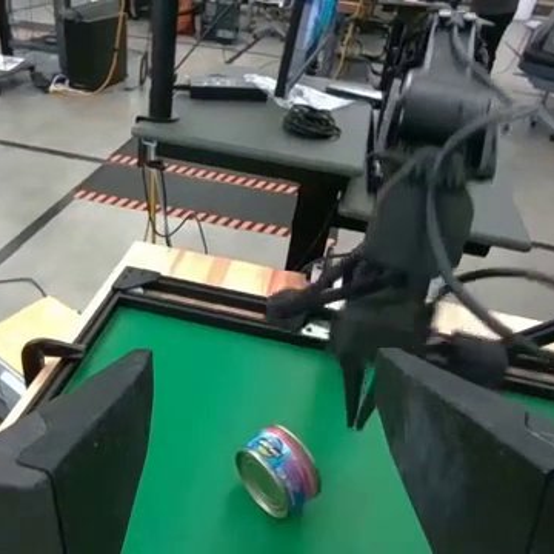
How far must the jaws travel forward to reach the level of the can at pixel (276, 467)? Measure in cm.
28.6 cm
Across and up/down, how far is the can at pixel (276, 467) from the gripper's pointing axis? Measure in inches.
1.6 in right and 10.6 in down
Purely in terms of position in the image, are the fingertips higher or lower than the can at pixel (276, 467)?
higher
